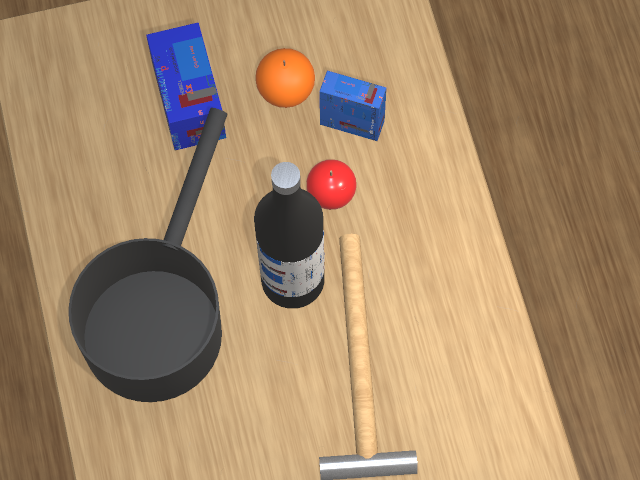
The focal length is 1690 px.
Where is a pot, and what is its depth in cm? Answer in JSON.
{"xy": [152, 302], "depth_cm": 201.0}
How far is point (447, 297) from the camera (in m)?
2.013
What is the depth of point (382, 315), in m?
2.005
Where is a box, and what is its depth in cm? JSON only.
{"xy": [352, 105], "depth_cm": 202.1}
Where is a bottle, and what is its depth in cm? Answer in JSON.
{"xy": [290, 240], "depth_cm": 182.6}
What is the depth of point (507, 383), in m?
1.972
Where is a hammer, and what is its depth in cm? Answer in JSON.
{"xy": [361, 384], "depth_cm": 194.6}
